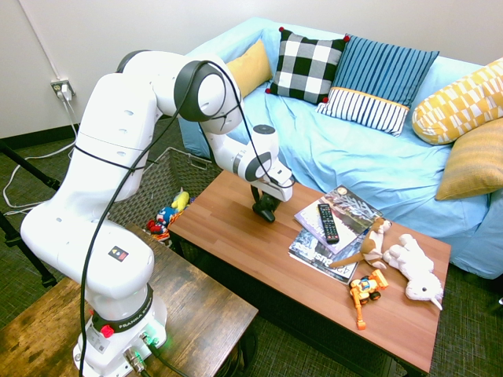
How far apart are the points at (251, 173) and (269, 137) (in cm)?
12.4
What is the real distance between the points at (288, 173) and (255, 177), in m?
0.15
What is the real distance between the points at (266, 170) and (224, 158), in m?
0.13
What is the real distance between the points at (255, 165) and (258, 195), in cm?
30.8
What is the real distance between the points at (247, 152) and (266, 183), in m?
0.20
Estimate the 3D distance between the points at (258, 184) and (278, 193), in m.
0.09
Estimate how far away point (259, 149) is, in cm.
93.1
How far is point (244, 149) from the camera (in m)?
0.94
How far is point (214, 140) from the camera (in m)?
0.89
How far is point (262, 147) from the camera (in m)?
0.94
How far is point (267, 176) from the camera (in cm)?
103.5
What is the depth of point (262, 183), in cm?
110.7
